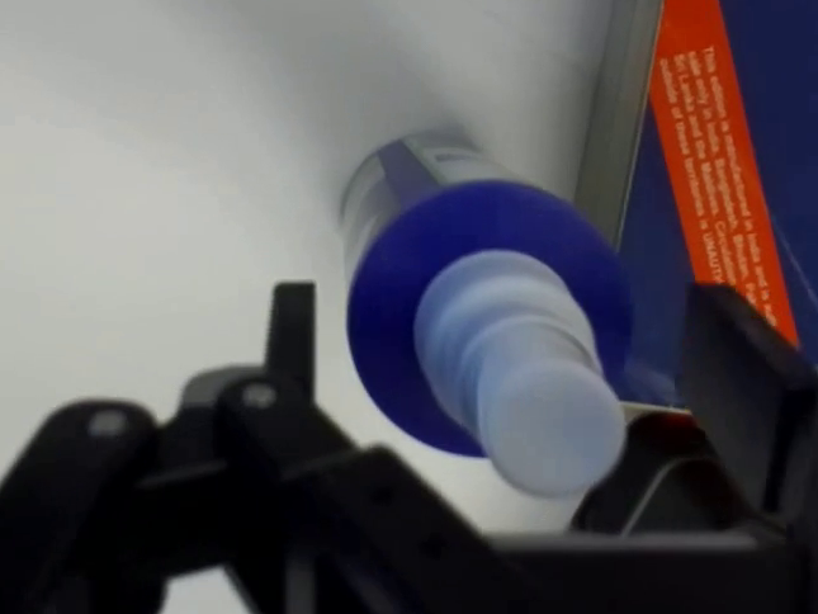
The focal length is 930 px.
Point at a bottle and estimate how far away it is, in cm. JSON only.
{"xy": [486, 277], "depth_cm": 15.3}
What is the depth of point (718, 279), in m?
0.265
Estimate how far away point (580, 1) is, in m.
0.297
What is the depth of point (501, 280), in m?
0.149
